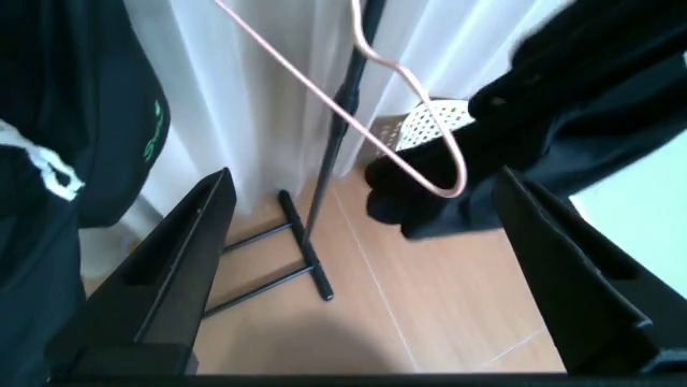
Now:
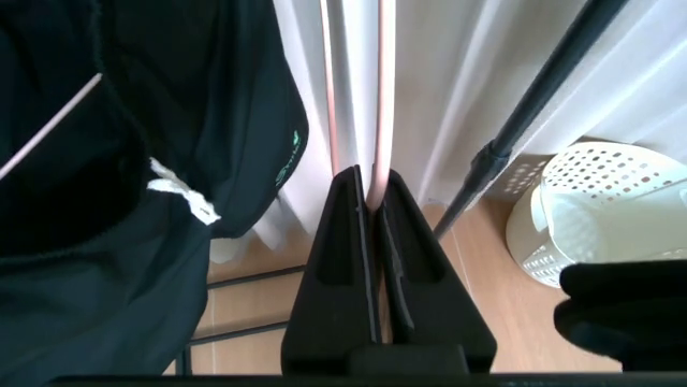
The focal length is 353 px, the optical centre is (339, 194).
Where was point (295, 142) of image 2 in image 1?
[158, 113]
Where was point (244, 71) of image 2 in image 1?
[84, 26]
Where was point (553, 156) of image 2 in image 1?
[406, 116]
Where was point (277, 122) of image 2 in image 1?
[134, 89]
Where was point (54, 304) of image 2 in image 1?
out of view
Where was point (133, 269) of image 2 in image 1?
out of view
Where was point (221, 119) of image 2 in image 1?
[66, 81]
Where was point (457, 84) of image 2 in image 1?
[312, 46]
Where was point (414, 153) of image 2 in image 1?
[286, 122]
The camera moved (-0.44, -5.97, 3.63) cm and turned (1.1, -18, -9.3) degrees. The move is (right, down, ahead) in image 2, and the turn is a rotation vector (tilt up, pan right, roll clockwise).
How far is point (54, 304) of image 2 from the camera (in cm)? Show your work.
In image 1: out of view, so can't triangulate
Depth ~ 28.4 cm
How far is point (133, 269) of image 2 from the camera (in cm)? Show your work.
In image 1: out of view, so can't triangulate
Depth ~ 36.6 cm
